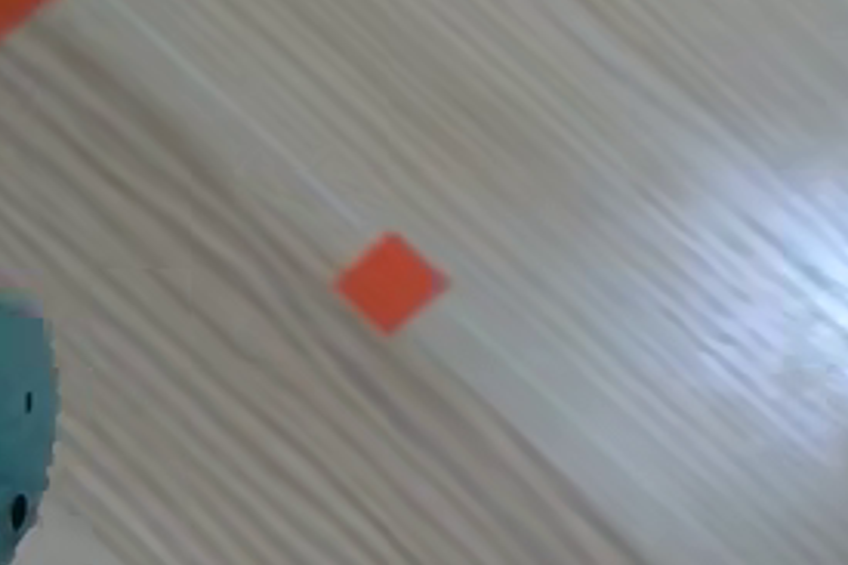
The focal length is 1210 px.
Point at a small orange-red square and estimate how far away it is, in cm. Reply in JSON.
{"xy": [390, 285], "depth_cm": 28.5}
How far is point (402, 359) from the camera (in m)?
0.282
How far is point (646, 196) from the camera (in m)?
0.301
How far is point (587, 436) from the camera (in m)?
0.286
